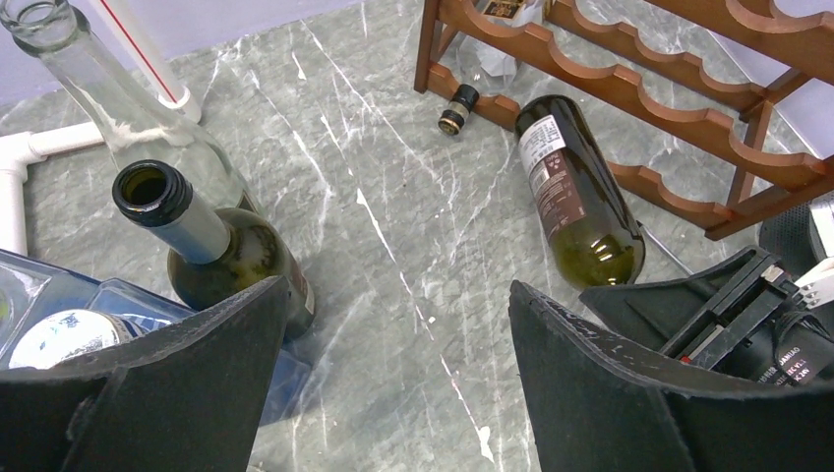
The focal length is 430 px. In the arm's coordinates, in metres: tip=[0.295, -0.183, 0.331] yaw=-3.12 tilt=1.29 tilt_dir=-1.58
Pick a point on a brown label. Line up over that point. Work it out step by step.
Brown label: at (560, 206)
Going straight down, the gripper lands at: (378, 374)
Gap right in the picture ~ 0.148 m
Gap up in the picture ~ 0.128 m
Picture right, in the arm's axes = (cos(yaw), sin(yaw)) = (cos(-3.12), sin(-3.12)) = (-1.000, -0.022)
Picture up, in the arm's axes = (-sin(yaw), cos(yaw)) = (0.022, -1.000)
Move = gap right * picture right + gap up * picture up = 0.148 * (-1.000, -0.022) + 0.128 * (0.022, -1.000) = (-0.145, -0.131) m
Goal = tip + move = (0.295, -0.183) + (-0.145, -0.131) = (0.150, -0.314) m
Length of the move = sqrt((-0.145)**2 + (-0.131)**2) = 0.195 m
Lined up before moving (within 0.02 m)? 0.195 >= 0.02, so no
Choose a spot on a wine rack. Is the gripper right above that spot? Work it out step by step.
Wine rack: at (795, 39)
Going straight down, the gripper lands at: (378, 374)
Gap right in the picture ~ 0.292 m
Gap up in the picture ~ 0.219 m
Picture right, in the arm's axes = (cos(yaw), sin(yaw)) = (cos(-3.12), sin(-3.12)) = (-1.000, -0.022)
Picture up, in the arm's axes = (-sin(yaw), cos(yaw)) = (0.022, -1.000)
Move = gap right * picture right + gap up * picture up = 0.292 * (-1.000, -0.022) + 0.219 * (0.022, -1.000) = (-0.287, -0.225) m
Goal = tip + move = (0.295, -0.183) + (-0.287, -0.225) = (0.008, -0.408) m
Length of the move = sqrt((-0.287)**2 + (-0.225)**2) = 0.365 m
Lined up (within 0.02 m)? 0.365 >= 0.02, so no
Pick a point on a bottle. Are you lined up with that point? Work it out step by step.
Bottle: at (592, 230)
Going straight down, the gripper lands at: (378, 374)
Gap right in the picture ~ 0.164 m
Gap up in the picture ~ 0.099 m
Picture right, in the arm's axes = (cos(yaw), sin(yaw)) = (cos(-3.12), sin(-3.12)) = (-1.000, -0.022)
Picture up, in the arm's axes = (-sin(yaw), cos(yaw)) = (0.022, -1.000)
Move = gap right * picture right + gap up * picture up = 0.164 * (-1.000, -0.022) + 0.099 * (0.022, -1.000) = (-0.162, -0.103) m
Goal = tip + move = (0.295, -0.183) + (-0.162, -0.103) = (0.133, -0.286) m
Length of the move = sqrt((-0.162)**2 + (-0.103)**2) = 0.192 m
Lined up (within 0.02 m)? 0.192 >= 0.02, so no
